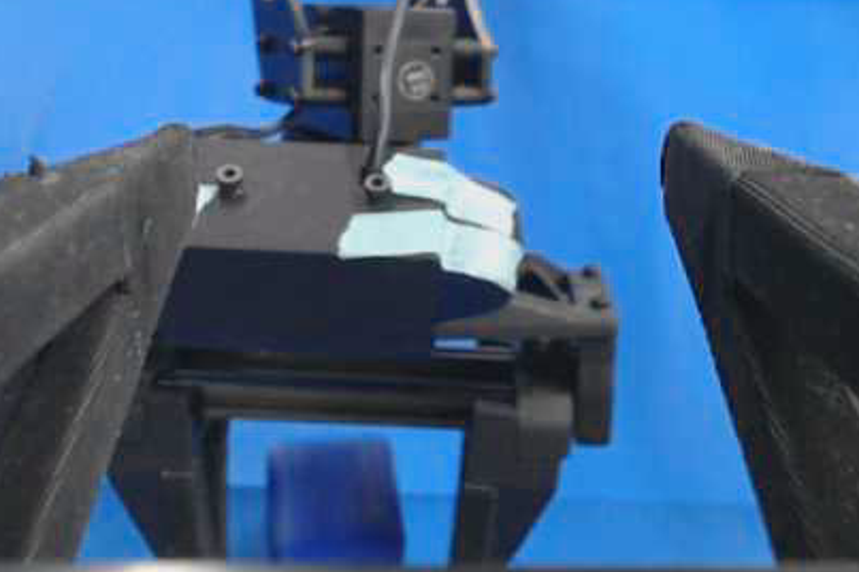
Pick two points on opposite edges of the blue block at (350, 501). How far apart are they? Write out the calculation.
True size: about 3.6 cm
Edges: (265, 501), (401, 501)
Size in the image = 401 - 265 = 136 px
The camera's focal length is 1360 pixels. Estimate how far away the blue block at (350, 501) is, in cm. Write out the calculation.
Depth = focal length * true size / size in the image = 1360 * 3.6 / 136 = 36.0 cm
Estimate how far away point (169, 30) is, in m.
0.585
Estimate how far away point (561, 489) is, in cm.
45.3
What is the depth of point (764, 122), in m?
0.582
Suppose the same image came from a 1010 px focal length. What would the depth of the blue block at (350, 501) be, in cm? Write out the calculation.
Depth = focal length * true size / size in the image = 1010 * 3.6 / 136 = 26.7 cm
